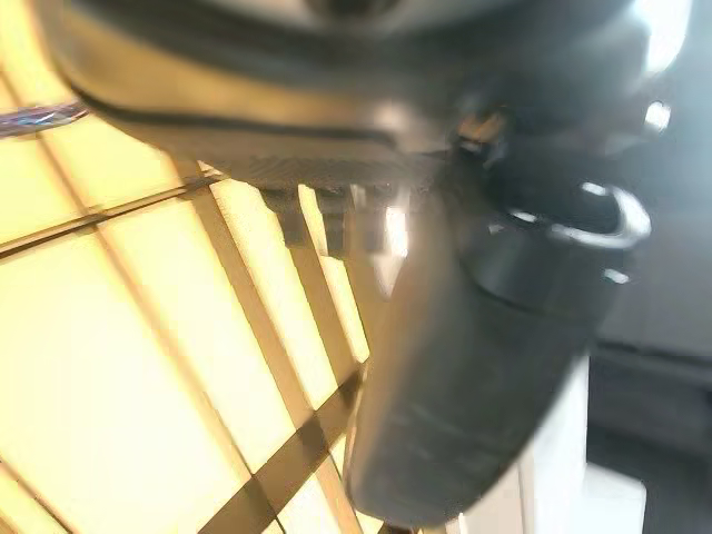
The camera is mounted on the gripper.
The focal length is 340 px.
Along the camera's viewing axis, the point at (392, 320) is 6.0 centimetres out.
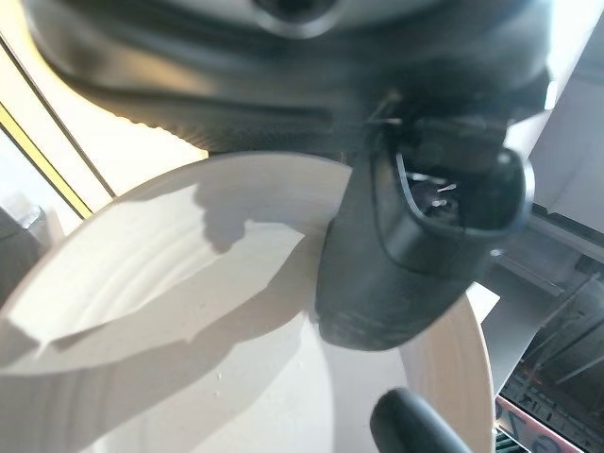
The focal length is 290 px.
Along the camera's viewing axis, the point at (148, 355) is 9.4 centimetres out.
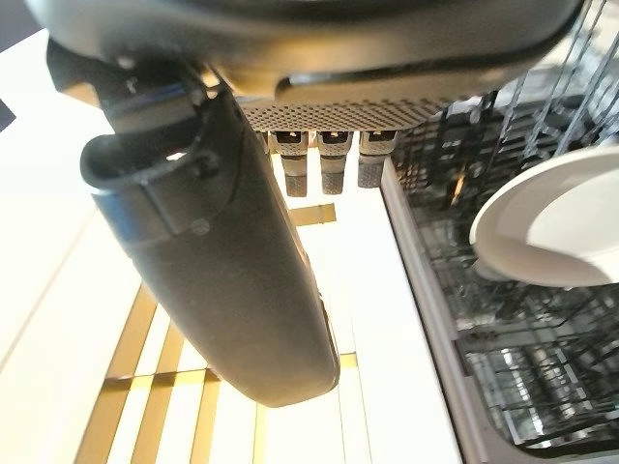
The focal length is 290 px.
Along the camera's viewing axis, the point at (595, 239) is 32.8 centimetres out.
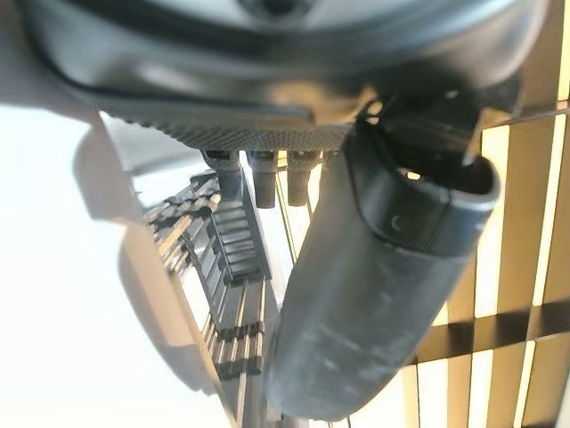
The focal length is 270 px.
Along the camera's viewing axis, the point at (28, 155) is 5.2 centimetres out.
